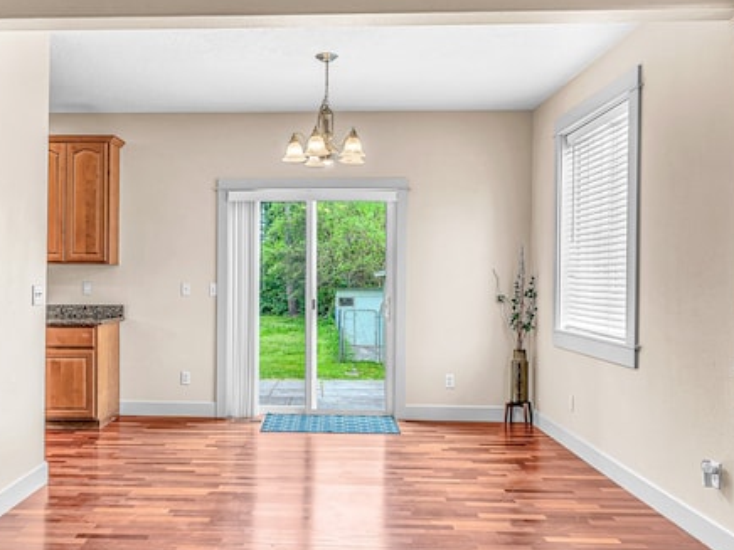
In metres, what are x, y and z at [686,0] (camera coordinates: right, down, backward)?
(1.31, -1.13, -3.24)

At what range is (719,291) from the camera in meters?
3.49

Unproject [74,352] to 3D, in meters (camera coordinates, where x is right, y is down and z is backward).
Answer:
(-2.30, 0.61, -5.85)

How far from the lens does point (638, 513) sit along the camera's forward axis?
3958mm

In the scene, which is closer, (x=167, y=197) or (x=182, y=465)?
(x=182, y=465)

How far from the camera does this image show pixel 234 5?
322 cm

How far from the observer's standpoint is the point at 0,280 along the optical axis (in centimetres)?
368

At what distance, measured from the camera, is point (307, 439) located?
5.63 m

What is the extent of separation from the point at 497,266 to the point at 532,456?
1.93m

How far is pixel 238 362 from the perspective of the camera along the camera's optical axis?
6561mm

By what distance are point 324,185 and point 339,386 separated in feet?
5.85

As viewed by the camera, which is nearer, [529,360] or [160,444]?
[160,444]

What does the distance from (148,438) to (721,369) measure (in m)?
3.94

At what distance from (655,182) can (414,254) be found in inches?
105

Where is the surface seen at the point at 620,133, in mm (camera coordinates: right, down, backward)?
(1574, -879, -4845)

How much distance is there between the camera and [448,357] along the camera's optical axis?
661 centimetres

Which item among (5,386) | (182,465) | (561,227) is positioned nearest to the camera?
(5,386)

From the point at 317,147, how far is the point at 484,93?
184 cm

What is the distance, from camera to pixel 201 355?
21.5 ft

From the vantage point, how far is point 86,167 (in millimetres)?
6285

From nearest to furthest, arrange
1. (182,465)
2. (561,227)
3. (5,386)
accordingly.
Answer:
(5,386) < (182,465) < (561,227)

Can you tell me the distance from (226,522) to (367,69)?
315 centimetres

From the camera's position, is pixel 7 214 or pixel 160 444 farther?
pixel 160 444
